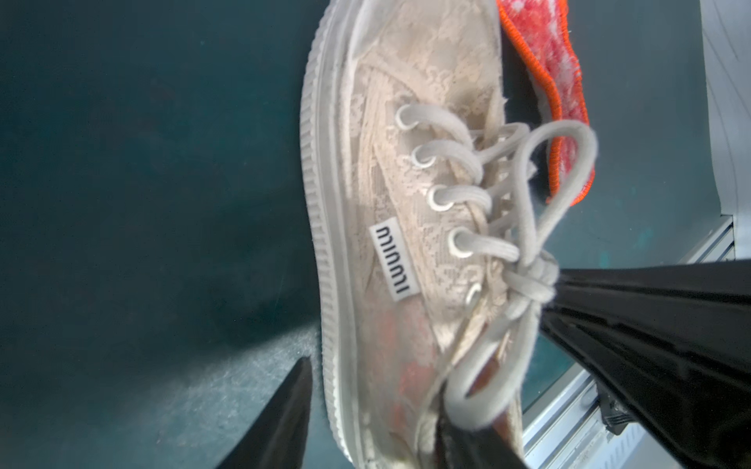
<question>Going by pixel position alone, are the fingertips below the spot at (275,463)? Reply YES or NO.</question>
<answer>NO.</answer>
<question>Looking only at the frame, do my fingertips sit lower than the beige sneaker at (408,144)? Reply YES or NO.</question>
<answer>YES.</answer>
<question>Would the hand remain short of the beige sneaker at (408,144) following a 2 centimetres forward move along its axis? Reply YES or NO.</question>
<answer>YES.</answer>
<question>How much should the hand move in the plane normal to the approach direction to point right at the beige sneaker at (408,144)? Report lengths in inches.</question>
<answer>It's 0.5 inches right and 2.8 inches up in the gripper's frame.</answer>
